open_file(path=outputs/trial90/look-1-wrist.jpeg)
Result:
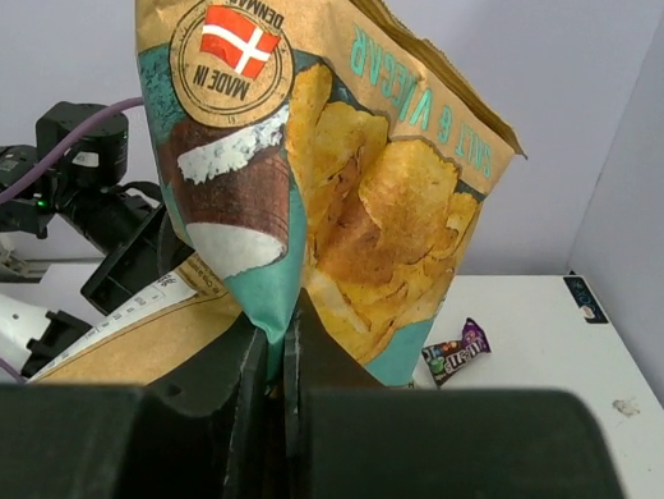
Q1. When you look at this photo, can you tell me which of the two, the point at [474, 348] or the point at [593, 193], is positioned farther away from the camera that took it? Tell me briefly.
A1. The point at [593, 193] is further away.

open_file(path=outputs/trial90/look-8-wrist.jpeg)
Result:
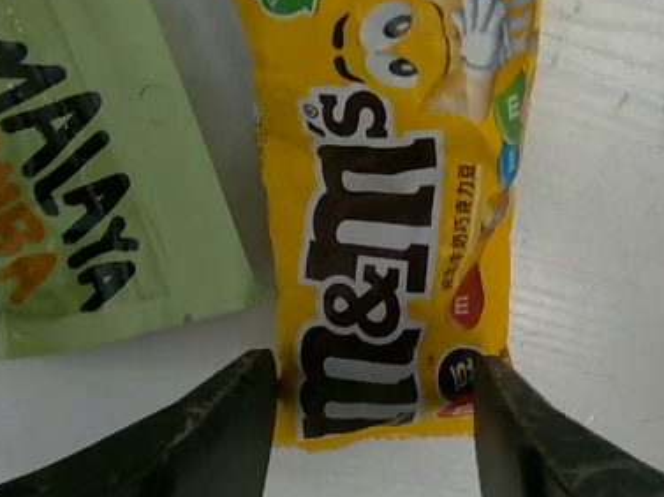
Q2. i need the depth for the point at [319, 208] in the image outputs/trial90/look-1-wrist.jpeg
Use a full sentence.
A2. The camera is 13.9 cm from the point at [319, 208] in the image outputs/trial90/look-1-wrist.jpeg.

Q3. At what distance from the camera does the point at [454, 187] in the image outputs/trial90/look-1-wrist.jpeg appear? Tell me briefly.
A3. The depth is 17.2 cm.

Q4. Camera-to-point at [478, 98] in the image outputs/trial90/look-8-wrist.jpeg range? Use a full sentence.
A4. The camera is 12.4 cm from the point at [478, 98] in the image outputs/trial90/look-8-wrist.jpeg.

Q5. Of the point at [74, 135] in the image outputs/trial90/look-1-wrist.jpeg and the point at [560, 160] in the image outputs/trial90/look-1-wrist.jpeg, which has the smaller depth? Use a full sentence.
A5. The point at [74, 135] in the image outputs/trial90/look-1-wrist.jpeg is in front.

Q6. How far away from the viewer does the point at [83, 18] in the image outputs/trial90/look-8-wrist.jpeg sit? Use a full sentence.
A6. The camera is 13.7 cm from the point at [83, 18] in the image outputs/trial90/look-8-wrist.jpeg.

